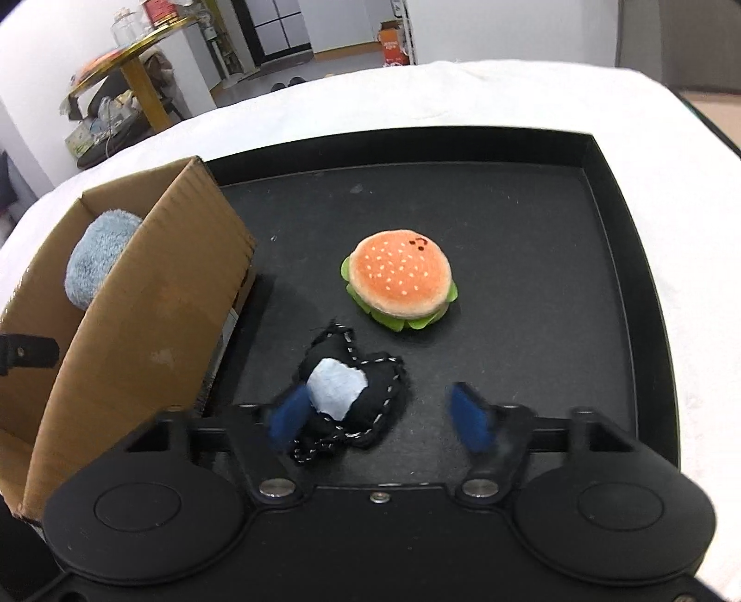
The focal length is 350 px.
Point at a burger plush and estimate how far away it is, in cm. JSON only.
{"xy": [397, 274], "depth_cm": 16.9}
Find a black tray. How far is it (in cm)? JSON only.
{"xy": [554, 322], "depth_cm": 16.5}
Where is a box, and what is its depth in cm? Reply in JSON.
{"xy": [137, 354], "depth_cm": 12.3}
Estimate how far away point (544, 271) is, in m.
0.184
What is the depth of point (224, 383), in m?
0.186
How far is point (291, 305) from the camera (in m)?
0.207
